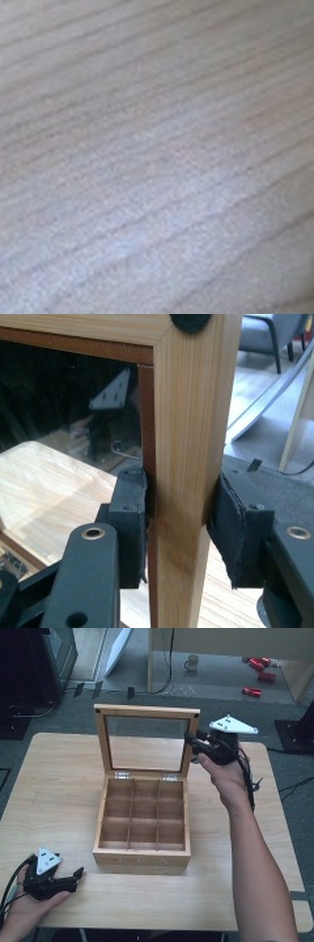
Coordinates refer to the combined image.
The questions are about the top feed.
depth at the spot at column 147, row 82: 126 mm
the spot at column 76, row 34 depth estimate: 130 mm
the spot at column 273, row 133 depth estimate: 123 mm
larger camera distance the spot at column 31, row 70 or the spot at column 49, row 291: the spot at column 31, row 70
depth at the spot at column 25, row 1: 132 mm
depth at the spot at column 88, row 234: 108 mm
real distance the spot at column 76, row 34 to the spot at column 25, row 1: 13 mm
